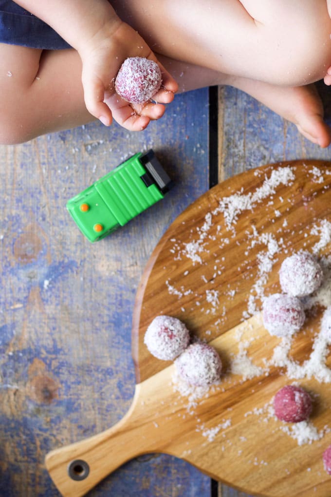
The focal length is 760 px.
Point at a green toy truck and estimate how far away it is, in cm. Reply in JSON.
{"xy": [119, 196], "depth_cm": 54.4}
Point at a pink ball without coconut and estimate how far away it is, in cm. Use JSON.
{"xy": [292, 404], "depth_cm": 51.3}
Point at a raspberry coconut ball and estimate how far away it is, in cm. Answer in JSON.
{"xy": [199, 365], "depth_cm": 51.4}
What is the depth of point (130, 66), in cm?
48.0
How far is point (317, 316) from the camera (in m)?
0.54
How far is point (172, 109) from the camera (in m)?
0.57
